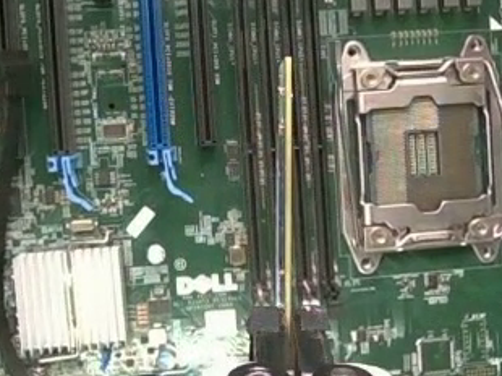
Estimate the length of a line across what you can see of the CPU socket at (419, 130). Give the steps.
Real span ≈ 8.4 cm
Endpoints: (415, 60), (428, 249)
Span in the image = sqrt((428 - 415)^2 + (249 - 60)^2) = 189 px
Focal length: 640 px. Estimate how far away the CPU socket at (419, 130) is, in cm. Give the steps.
Depth = focal length * real span / span in the image = 640 * 8.4 / 189 = 28.4 cm
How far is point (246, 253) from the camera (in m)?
0.281
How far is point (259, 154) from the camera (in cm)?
27.8
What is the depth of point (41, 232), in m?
0.274
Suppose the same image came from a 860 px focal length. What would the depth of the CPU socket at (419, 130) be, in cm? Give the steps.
Depth = focal length * real span / span in the image = 860 * 8.4 / 189 = 38.2 cm
